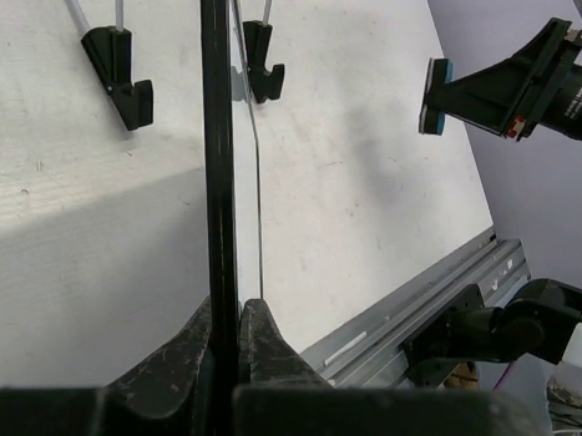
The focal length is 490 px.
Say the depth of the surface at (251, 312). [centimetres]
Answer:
Looks like 12.6 centimetres.
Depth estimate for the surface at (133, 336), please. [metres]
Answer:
Depth: 0.323 metres.
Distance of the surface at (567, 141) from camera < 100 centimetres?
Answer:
yes
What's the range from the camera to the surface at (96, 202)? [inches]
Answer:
It's 12.8 inches away.
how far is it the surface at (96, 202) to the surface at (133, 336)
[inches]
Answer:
Approximately 3.7 inches.
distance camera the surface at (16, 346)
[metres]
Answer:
Roughly 0.269 metres from the viewpoint.
